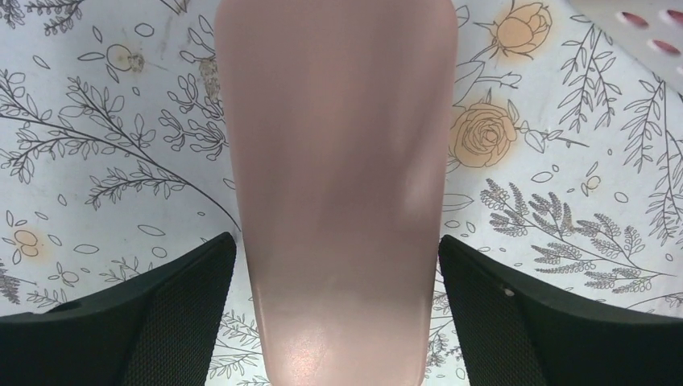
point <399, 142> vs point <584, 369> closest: Point <584, 369>
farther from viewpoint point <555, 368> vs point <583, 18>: Point <583, 18>
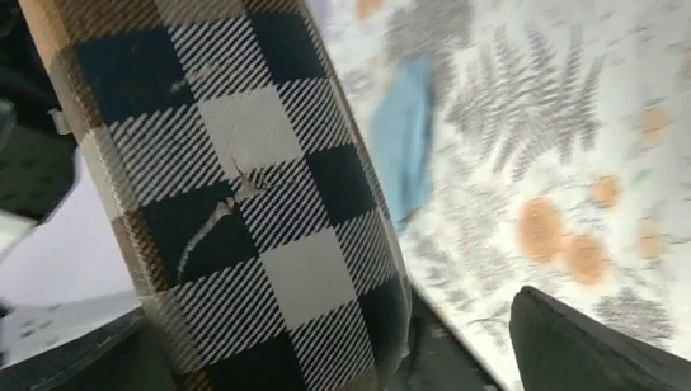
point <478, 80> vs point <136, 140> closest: Point <136, 140>
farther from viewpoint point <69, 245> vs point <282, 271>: Point <69, 245>
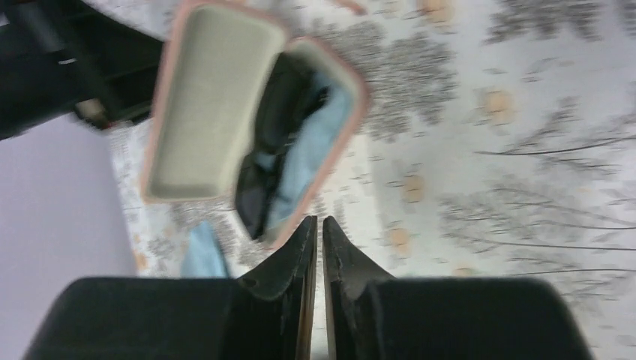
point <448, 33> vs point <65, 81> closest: Point <448, 33>
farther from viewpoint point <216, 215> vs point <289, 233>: Point <216, 215>
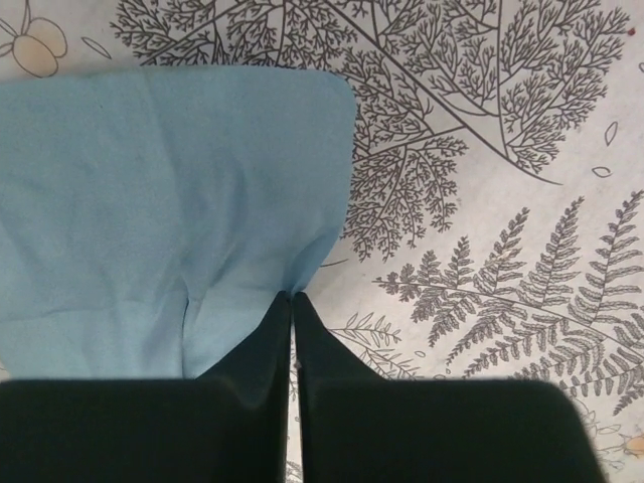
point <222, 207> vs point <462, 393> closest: Point <462, 393>
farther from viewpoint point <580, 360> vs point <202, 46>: Point <580, 360>
